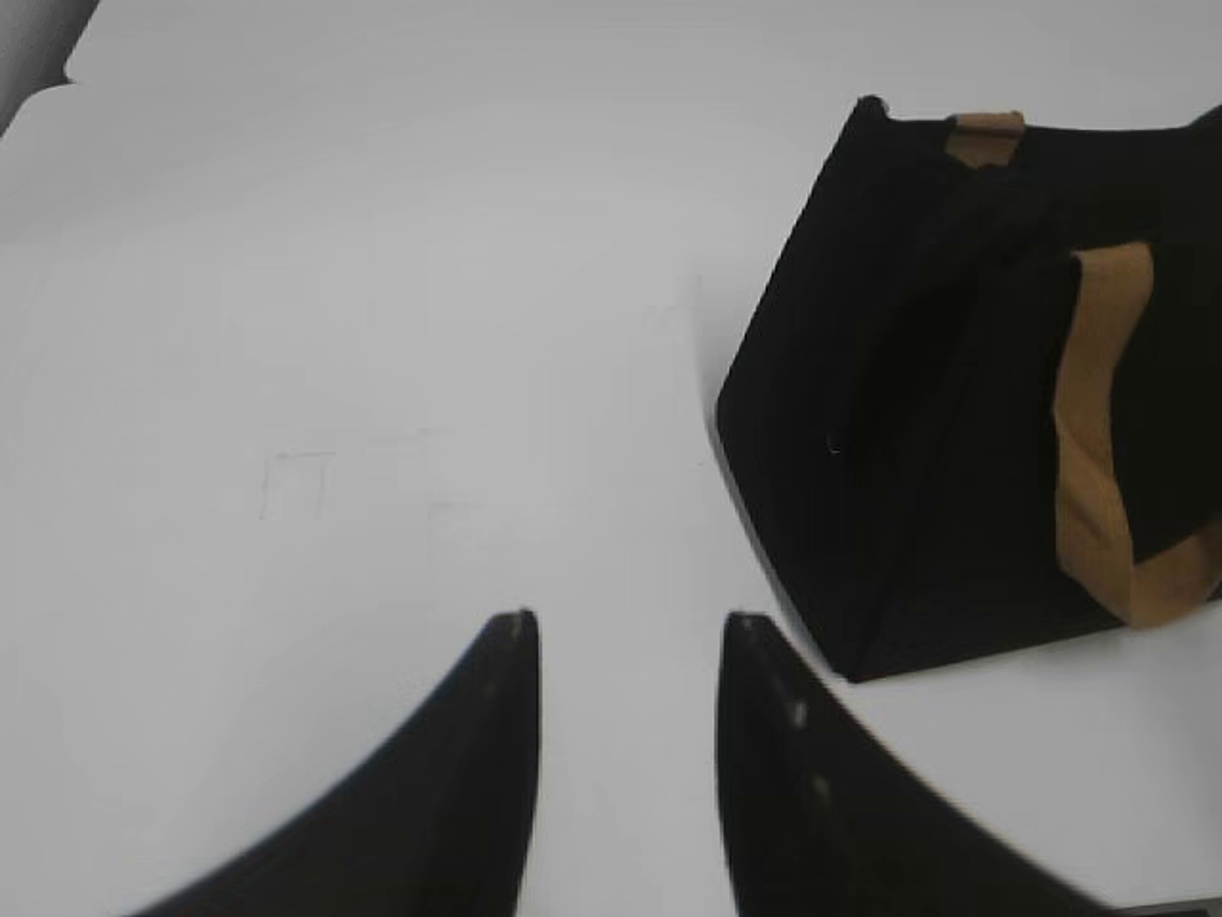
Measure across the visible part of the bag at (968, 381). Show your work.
Actual size ≈ 20.8 cm
Edges: (968, 115), (968, 660)
Size in pixels = 660 − 115 = 545 px
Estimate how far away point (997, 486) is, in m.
0.321
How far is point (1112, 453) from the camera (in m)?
0.309
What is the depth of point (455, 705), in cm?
9.1
